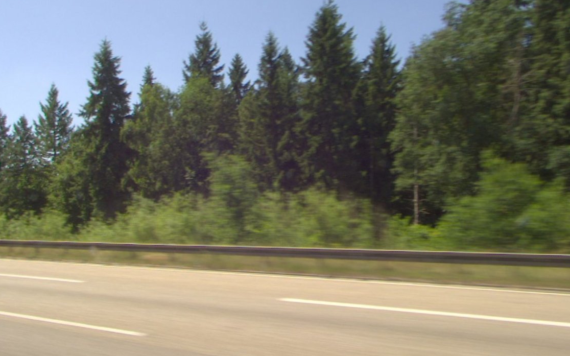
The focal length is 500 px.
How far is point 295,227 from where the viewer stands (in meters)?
23.2

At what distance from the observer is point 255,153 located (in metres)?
48.7

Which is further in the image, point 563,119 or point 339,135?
point 339,135

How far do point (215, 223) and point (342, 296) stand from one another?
40.6 feet

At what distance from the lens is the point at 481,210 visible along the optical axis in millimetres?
18311

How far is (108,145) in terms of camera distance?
208 feet

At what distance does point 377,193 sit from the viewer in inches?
2021

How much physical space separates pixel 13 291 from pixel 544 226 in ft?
52.8

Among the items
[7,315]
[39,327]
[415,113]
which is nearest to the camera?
[39,327]

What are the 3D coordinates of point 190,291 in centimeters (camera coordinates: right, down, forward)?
(-217, 248, 1114)

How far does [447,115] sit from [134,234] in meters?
24.0

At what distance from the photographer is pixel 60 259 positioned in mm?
20057

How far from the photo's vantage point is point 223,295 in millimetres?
10571

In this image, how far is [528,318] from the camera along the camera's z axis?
27.0 feet

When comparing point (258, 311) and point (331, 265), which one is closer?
point (258, 311)

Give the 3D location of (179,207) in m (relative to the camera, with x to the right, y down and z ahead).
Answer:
(-5.46, 1.47, 25.47)

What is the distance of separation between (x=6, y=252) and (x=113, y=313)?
673 inches

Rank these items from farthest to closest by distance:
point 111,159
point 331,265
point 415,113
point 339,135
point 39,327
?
point 111,159 > point 339,135 > point 415,113 > point 331,265 > point 39,327

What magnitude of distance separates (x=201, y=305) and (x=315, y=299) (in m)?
2.37

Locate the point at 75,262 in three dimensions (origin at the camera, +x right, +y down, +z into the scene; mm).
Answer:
(-8501, 3271, 19579)

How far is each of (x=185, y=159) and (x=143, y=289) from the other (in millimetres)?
49606

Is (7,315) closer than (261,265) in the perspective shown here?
Yes

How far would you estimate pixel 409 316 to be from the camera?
8.33 m
